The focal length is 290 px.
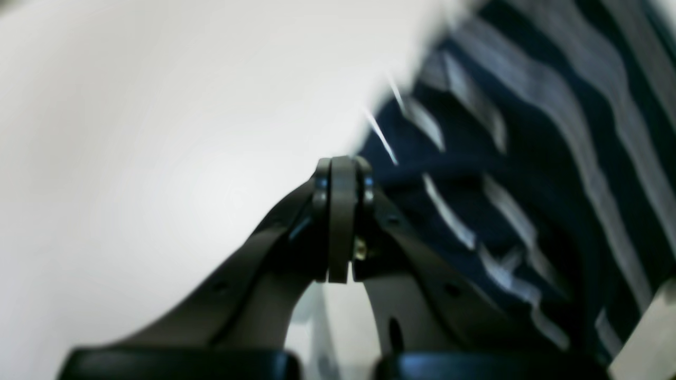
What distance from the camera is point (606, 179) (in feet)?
0.64

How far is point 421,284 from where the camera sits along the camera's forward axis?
0.207 feet

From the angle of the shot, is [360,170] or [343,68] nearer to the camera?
[360,170]

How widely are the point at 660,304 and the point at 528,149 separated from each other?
0.440 feet

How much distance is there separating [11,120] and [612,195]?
1.494ft

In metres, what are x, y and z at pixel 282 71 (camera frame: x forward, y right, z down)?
(0.230, -0.044, -0.095)

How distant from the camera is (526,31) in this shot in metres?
0.22

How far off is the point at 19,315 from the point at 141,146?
0.14 metres

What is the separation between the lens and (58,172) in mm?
216

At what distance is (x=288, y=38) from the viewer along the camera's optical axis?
0.24 meters

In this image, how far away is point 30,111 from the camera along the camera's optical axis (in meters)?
0.23

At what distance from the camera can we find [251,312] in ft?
0.20

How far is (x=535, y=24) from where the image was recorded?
0.22m

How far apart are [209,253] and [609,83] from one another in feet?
1.04

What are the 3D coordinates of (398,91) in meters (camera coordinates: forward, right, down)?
(0.217, 0.046, -0.074)

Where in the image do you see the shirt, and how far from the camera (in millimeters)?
(528, 158), 197 millimeters

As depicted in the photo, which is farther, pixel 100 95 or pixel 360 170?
pixel 100 95
